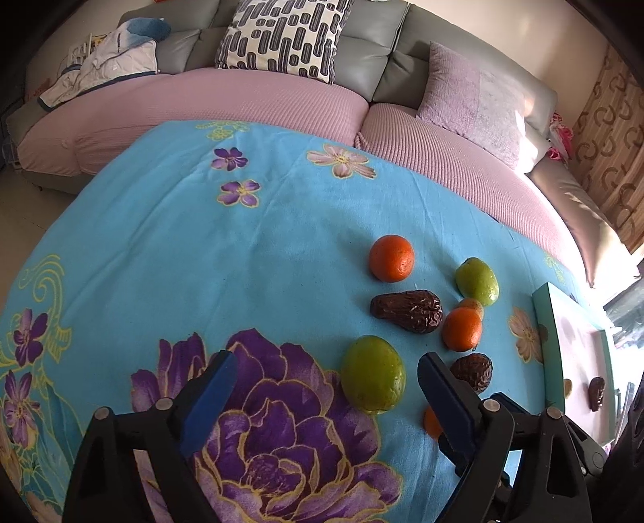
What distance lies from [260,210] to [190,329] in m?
0.119

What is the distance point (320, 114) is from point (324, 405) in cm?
47.7

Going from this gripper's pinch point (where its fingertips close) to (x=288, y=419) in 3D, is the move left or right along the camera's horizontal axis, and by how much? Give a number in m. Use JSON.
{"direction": "left", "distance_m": 0.021}

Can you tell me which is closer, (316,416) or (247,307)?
(316,416)

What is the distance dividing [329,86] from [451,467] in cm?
82.4

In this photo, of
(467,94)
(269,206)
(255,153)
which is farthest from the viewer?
(467,94)

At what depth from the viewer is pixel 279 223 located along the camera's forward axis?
203 millimetres

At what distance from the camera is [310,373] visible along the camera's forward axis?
14.5 centimetres

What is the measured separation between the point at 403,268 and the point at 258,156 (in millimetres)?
202

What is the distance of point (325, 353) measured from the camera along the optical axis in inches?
6.14

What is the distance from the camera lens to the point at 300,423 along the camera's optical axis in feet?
0.412

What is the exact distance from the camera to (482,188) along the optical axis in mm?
387

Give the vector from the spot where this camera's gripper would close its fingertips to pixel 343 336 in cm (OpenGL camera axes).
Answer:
(1.2, -0.1, -3.5)

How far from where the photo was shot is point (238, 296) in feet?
0.524

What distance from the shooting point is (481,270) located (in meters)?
0.200

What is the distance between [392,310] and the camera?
0.561 feet

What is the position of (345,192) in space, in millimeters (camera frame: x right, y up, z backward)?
(20, 97, -249)

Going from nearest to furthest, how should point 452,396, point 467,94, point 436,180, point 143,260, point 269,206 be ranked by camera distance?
point 452,396
point 143,260
point 269,206
point 436,180
point 467,94

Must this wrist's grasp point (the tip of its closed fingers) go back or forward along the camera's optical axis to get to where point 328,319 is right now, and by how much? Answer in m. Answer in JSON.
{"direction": "forward", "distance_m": 0.039}

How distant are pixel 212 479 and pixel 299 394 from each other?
0.076 m

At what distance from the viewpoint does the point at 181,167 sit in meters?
0.210

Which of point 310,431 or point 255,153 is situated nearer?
point 310,431

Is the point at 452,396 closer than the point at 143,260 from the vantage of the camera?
Yes

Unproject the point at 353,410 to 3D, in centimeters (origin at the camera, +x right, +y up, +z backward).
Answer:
(1.7, -7.9, -13.8)

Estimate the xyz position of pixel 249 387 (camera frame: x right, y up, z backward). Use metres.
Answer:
(-0.044, -0.060, -0.129)

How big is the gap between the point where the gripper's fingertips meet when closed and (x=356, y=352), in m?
0.020

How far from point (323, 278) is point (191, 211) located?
0.425 feet
